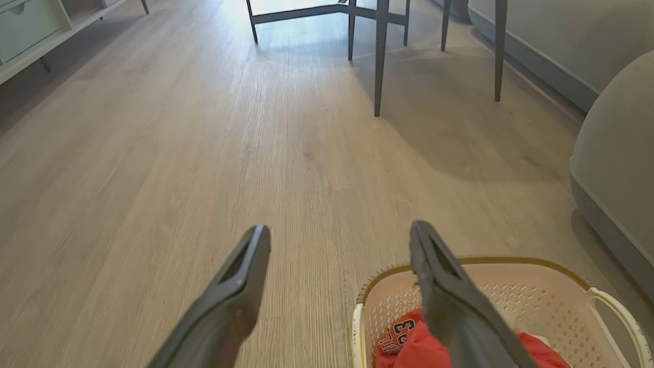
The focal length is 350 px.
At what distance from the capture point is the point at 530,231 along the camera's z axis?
68.9 centimetres

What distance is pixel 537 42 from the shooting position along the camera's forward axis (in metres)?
1.106

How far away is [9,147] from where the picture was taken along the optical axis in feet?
3.874

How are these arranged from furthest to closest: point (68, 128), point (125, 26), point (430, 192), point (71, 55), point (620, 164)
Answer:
1. point (125, 26)
2. point (71, 55)
3. point (68, 128)
4. point (430, 192)
5. point (620, 164)

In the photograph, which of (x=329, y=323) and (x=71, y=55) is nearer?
(x=329, y=323)

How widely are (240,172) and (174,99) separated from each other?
0.570 metres

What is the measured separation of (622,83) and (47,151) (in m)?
1.475

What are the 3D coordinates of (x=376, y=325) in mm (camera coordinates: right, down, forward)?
(69, 201, 495)

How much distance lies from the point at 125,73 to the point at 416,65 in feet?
4.049

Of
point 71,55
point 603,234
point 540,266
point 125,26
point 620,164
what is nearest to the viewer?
point 540,266

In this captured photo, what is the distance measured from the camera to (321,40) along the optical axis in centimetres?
167.3

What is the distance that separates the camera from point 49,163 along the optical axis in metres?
1.082

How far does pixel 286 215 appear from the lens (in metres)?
0.808

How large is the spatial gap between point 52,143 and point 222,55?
2.522ft

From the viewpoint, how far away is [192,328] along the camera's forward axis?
0.074 metres

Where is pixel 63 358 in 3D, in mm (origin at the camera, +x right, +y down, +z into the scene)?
(-443, 294, 599)

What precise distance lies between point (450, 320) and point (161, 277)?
737mm

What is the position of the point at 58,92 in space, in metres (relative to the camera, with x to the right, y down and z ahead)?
(-1.094, -0.376, 1.483)

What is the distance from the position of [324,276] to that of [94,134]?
3.185 feet

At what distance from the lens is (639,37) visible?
738 millimetres

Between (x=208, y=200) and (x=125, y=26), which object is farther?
(x=125, y=26)

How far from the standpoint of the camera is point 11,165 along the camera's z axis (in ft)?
3.584
